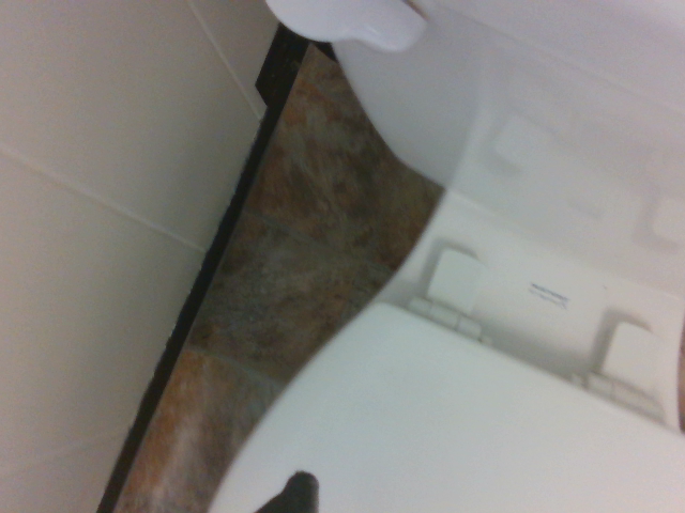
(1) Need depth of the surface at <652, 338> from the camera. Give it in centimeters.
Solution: Maybe 48.8 cm.
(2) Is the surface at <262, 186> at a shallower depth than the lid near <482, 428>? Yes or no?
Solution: No.
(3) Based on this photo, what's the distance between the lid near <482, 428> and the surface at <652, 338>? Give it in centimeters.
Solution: About 15.8 cm, straight-line.
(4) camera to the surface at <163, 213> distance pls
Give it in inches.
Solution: 26.4 in, roughly.
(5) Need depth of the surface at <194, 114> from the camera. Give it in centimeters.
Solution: About 65.9 cm.
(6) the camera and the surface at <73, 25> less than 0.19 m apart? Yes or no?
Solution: No.
